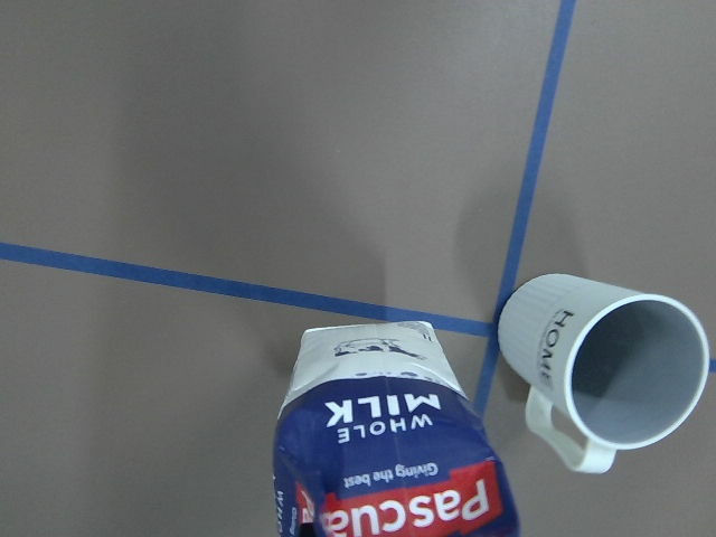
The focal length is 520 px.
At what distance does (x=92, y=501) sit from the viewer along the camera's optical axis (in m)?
0.331

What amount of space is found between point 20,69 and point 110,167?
7.1 centimetres

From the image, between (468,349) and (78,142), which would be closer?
(78,142)

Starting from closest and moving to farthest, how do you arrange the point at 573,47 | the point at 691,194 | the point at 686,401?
the point at 686,401 → the point at 573,47 → the point at 691,194

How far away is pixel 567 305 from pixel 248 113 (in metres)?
0.214

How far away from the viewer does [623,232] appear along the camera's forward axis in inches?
13.74

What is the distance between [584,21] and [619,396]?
0.762ft

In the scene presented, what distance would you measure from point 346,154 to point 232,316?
4.84 inches

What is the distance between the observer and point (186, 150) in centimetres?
30.9

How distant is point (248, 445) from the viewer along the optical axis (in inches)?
13.33

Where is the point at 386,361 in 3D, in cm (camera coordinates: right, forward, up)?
(1.1, 19.7, -3.5)

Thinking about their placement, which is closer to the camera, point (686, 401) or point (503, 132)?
point (686, 401)

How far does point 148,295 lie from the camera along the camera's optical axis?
1.042ft

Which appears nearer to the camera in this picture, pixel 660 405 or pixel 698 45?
pixel 660 405

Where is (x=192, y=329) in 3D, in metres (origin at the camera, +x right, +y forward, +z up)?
(-0.103, 0.324, -0.037)

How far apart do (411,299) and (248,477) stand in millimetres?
158

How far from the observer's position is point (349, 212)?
325 mm

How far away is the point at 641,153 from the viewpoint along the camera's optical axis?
34.3cm

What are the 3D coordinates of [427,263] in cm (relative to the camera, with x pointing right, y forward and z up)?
(4.5, 33.6, 0.5)

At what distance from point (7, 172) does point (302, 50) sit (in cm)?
18.5

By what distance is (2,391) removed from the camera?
12.40 inches

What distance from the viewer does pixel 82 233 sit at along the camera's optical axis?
30.8 centimetres

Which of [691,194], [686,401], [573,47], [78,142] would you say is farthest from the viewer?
[691,194]
